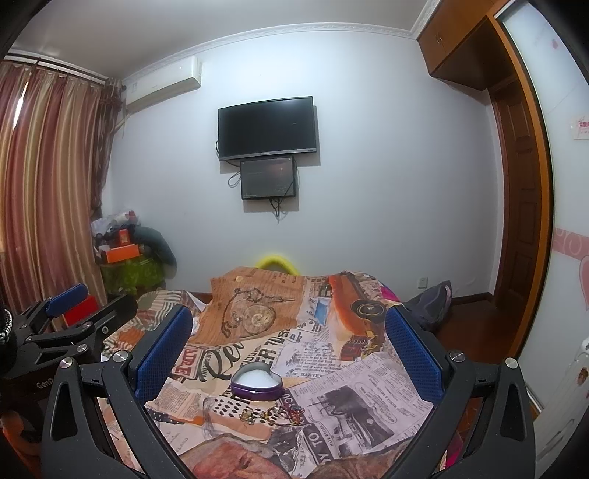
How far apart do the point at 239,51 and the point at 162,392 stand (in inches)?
90.56

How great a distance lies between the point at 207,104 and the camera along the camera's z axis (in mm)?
1581

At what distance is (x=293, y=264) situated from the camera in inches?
68.70

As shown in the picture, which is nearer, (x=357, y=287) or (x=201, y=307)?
(x=357, y=287)

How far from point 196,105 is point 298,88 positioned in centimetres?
88.4

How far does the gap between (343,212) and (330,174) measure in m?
0.289

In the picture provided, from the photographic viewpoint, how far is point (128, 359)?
0.063 metres

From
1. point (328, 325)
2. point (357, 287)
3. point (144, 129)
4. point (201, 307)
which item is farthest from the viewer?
point (144, 129)

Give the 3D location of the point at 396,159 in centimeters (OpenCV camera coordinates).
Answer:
(82.2, -63.4, 148.9)

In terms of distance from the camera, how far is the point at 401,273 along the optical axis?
1654mm

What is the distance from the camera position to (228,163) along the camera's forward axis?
65.28 inches

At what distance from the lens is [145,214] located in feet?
5.978

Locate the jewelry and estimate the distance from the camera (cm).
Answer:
(274, 415), 31.9 cm

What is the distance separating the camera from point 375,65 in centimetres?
134.0

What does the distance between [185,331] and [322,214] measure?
62.78 inches

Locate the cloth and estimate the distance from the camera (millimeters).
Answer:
(368, 398), 332 millimeters

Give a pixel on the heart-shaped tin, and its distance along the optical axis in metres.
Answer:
[257, 385], 0.386 metres

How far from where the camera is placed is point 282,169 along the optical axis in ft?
5.069

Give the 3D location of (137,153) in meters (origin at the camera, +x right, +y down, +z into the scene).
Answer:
(-1.456, -0.880, 1.733)

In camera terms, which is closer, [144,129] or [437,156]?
[437,156]
